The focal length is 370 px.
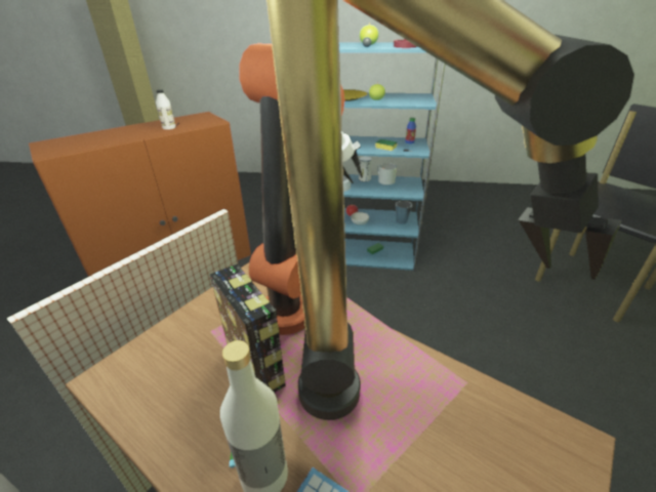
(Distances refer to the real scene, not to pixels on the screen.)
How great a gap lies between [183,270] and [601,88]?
954mm

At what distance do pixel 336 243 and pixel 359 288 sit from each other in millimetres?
1498

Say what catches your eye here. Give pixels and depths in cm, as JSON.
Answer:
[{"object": "bottle", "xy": [252, 424], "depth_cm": 47.1}, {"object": "box", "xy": [250, 323], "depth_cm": 60.5}]

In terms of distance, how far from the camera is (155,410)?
0.704 metres

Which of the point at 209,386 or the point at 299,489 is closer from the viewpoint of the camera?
the point at 299,489

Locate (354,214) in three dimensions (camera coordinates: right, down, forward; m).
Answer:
(0.147, -0.176, 2.091)

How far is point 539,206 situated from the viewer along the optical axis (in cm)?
47.6

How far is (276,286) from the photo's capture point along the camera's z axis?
0.782 metres

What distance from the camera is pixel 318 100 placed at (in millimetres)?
392

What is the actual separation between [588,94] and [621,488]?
4.551 feet

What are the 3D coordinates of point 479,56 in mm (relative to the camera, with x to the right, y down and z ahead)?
(145, -181, 356)

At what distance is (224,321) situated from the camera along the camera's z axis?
2.438 feet

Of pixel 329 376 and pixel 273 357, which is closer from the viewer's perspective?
pixel 329 376

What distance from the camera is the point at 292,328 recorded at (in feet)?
2.765

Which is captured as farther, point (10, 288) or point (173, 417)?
point (10, 288)

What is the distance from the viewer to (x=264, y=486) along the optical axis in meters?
0.553

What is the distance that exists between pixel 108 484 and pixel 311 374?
1049 mm

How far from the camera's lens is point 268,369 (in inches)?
26.97
